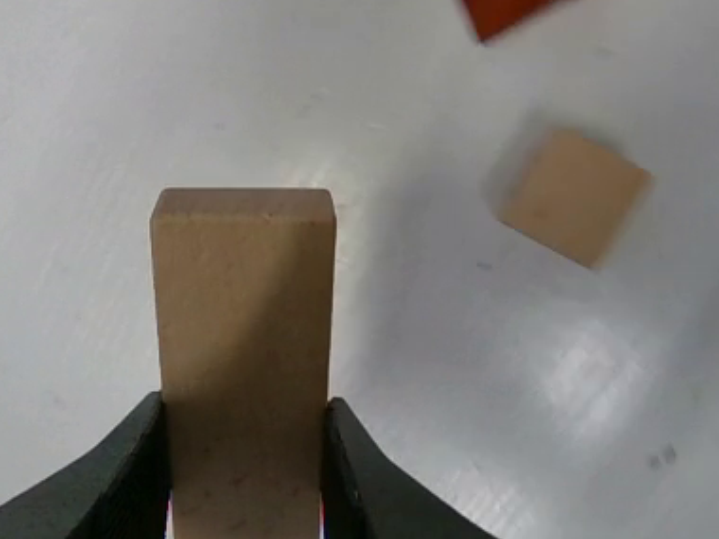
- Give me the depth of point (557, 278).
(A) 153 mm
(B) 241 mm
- (B)
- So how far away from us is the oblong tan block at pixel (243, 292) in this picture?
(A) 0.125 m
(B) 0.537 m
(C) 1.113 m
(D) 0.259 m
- (A)
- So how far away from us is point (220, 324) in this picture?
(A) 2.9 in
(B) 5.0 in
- (B)
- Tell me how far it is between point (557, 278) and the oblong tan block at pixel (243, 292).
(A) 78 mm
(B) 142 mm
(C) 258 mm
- (B)
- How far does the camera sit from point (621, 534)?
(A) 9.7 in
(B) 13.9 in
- (A)
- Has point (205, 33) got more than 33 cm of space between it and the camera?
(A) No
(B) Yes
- (A)
